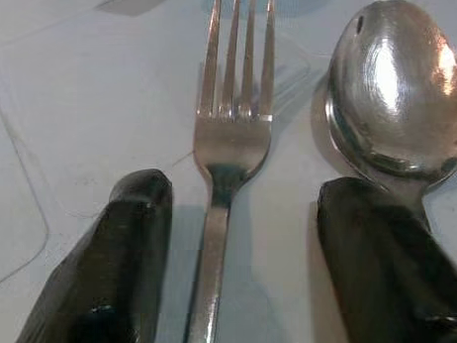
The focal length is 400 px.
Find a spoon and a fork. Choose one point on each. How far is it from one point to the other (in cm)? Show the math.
Spoon: pixel (400, 87), depth ~ 11.1 cm
Fork: pixel (226, 142), depth ~ 12.4 cm
Offset in the image plane ~ 5.0 cm
Depth offset = 12.4 - 11.1 = 1.3 cm
Straight-line distance = sqrt(offset in the image plane**2 + depth offset**2) = sqrt(5.0**2 + 1.3**2) = 5.2 cm
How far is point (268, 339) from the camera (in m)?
0.085
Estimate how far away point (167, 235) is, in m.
0.106
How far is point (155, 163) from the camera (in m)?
0.123
